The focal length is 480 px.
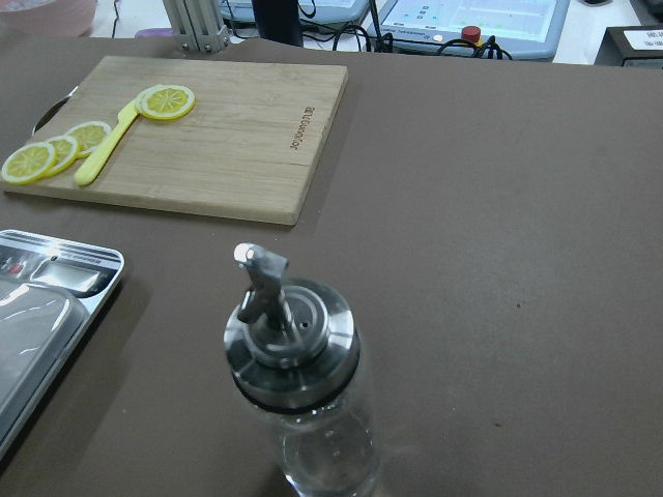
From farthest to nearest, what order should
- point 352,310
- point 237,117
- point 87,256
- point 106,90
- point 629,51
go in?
point 629,51, point 106,90, point 237,117, point 87,256, point 352,310

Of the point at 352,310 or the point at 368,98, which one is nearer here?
the point at 352,310

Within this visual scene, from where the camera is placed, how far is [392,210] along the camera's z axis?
43.7cm

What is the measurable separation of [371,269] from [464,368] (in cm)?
10.8

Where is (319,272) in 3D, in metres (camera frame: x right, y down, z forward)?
(-0.011, 0.022, 0.402)

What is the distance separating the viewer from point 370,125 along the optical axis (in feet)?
1.691

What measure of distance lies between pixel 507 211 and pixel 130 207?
1.172 ft

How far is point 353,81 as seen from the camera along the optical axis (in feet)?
1.871

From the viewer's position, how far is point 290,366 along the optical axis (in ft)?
0.563

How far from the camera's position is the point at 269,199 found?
0.438 m

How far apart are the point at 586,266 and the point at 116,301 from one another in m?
0.385

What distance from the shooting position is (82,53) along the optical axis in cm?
67.4

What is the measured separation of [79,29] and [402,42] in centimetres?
61.3

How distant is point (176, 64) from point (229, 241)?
29.9cm

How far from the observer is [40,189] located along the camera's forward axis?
0.483 m

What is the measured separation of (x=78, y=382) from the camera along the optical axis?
35.8cm

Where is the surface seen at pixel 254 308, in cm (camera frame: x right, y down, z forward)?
(-2.7, 2.1, 16.4)

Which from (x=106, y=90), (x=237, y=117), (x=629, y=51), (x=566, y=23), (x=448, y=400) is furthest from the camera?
(x=566, y=23)

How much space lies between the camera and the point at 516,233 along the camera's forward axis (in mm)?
409

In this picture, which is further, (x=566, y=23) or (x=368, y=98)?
(x=566, y=23)

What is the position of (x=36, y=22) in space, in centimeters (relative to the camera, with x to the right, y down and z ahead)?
(-51.6, -39.2, 83.0)

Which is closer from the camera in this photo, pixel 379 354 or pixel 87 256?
pixel 379 354

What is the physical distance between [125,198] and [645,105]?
0.536 m
